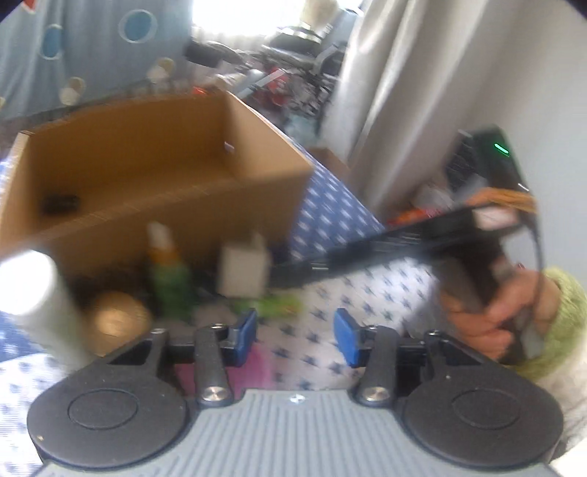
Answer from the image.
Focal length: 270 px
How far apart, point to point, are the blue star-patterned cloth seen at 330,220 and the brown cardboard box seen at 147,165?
about 27.7 centimetres

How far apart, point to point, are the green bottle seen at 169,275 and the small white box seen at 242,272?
about 7.3 centimetres

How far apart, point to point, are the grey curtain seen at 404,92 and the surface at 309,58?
about 66.6 centimetres

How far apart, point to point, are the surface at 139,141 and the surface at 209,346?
about 34.1 centimetres

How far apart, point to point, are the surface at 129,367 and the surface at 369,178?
about 133.1 centimetres

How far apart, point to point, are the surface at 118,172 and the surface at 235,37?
about 173.5 centimetres

